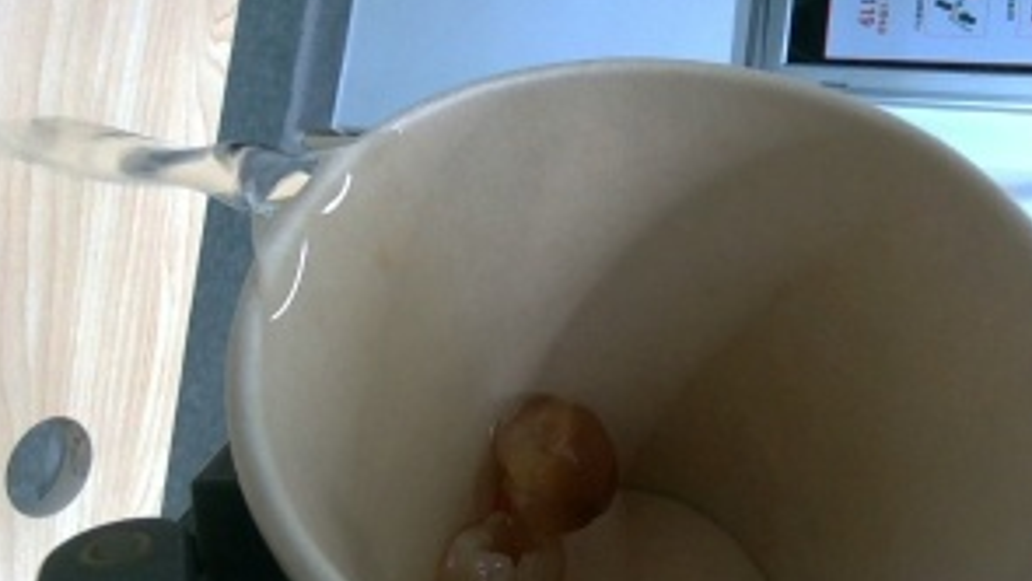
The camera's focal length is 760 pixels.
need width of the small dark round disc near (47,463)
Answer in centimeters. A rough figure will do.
4 cm
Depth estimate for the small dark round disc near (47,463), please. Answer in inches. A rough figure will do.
15 in
